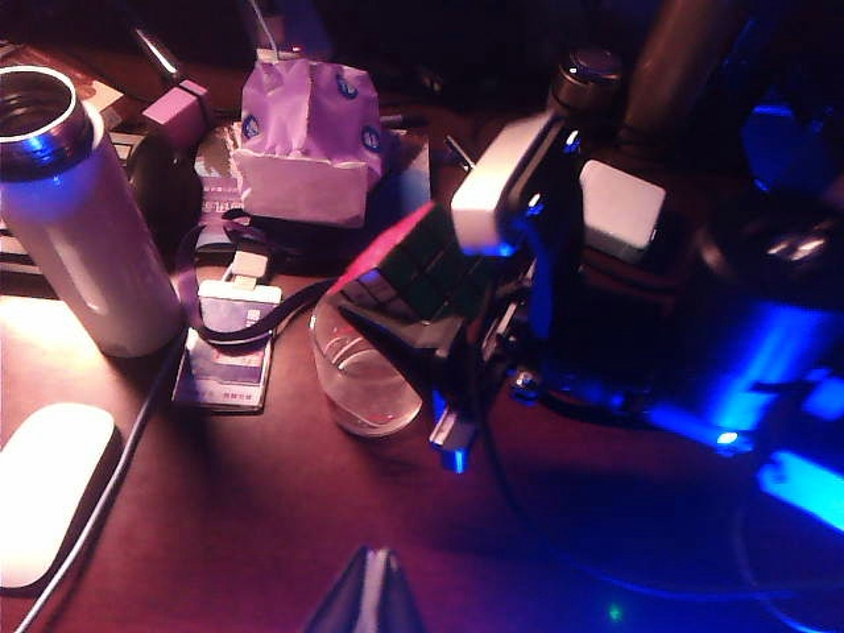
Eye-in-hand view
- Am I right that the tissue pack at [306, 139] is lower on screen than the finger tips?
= no
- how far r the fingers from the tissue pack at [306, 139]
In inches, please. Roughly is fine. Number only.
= 16
